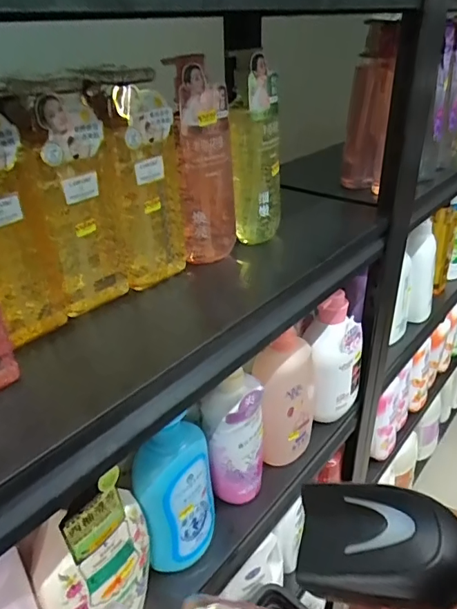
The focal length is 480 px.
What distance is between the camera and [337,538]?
0.27 m

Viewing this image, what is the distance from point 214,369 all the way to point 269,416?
0.796 ft

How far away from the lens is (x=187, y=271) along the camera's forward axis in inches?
22.35

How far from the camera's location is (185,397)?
42.1 cm

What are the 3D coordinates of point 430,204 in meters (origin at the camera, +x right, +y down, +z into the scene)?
(0.320, -0.158, 0.753)

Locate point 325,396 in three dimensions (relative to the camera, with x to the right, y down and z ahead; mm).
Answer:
(155, 147, 758)

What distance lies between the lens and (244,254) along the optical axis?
0.60m

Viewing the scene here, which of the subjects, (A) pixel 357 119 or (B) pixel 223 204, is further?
(A) pixel 357 119

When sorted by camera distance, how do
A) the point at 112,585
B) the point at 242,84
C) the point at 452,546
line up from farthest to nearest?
the point at 242,84 → the point at 112,585 → the point at 452,546

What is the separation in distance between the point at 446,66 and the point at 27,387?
28.80 inches

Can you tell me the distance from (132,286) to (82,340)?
0.09m

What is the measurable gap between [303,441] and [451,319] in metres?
0.78

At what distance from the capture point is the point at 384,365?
992 millimetres

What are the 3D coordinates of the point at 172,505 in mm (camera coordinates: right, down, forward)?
(-64, 227, 536)

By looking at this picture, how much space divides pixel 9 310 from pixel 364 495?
333mm

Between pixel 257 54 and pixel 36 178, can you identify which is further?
pixel 257 54

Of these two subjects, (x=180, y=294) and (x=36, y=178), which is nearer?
(x=36, y=178)

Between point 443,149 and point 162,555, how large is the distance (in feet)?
2.56

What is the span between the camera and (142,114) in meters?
0.45

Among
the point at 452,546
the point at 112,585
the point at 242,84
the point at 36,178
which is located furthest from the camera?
the point at 242,84

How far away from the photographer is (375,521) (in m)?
0.27

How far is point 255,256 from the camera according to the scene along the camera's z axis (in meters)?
0.59

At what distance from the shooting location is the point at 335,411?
787 millimetres
